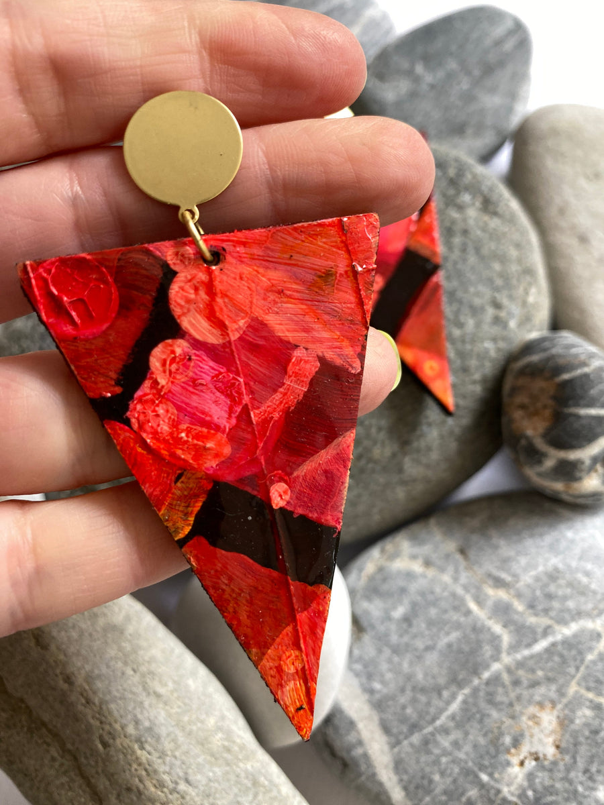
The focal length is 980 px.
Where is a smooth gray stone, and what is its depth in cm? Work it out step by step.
Location: (478, 357)
Edge pixels: (384, 531), (510, 193)
Apparent span = sqrt((510 - 384)^2 + (531 - 193)^2) = 361 px
Real span ≈ 6.8 cm
Distance = focal length * real span / apparent span = 980 * 6.8 / 361 = 18.5 cm
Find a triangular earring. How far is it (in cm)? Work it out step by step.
Location: (232, 406)
Edge pixels: (178, 92), (309, 730)
Apparent span = sqrt((309 - 178)^2 + (730 - 92)^2) = 651 px
Real span ≈ 8.5 cm
Distance = focal length * real span / apparent span = 980 * 8.5 / 651 = 12.8 cm
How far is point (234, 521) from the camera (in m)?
0.127
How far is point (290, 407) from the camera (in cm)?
12.9
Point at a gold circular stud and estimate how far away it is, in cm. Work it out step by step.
Location: (182, 148)
Edge pixels: (124, 153), (242, 141)
Apparent span = sqrt((242 - 124)^2 + (153 - 141)^2) = 119 px
Real span ≈ 1.6 cm
Distance = focal length * real span / apparent span = 980 * 1.6 / 119 = 13.2 cm
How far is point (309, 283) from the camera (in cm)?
12.9
